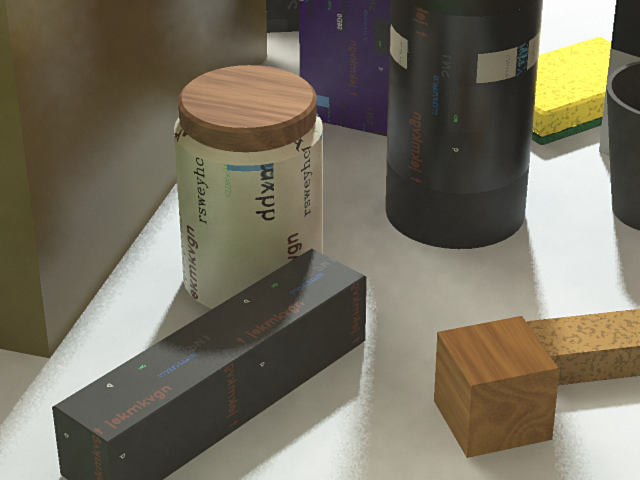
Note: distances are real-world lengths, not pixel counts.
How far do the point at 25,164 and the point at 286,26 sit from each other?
44.0 centimetres

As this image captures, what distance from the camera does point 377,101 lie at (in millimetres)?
1042

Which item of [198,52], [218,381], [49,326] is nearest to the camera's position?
[218,381]

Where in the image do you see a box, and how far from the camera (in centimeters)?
(212,373), 76.7 centimeters

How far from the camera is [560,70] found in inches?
42.49

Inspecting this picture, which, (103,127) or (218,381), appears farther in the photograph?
(103,127)

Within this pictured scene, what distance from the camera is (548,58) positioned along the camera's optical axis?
3.591ft

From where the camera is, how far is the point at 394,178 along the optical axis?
942 mm

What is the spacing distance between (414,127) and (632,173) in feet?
0.454

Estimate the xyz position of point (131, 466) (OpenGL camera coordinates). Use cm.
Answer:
(-9.1, -10.9, -74.5)

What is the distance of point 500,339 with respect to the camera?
787 mm

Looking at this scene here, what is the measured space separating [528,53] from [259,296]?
0.213 metres

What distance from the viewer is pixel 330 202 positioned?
984 mm

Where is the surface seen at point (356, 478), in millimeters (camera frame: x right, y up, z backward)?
(18, -119, -770)

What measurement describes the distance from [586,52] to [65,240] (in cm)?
43.8

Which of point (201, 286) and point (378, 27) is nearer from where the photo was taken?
point (201, 286)

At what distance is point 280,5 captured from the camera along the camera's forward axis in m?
1.175

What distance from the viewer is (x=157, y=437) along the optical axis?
752mm
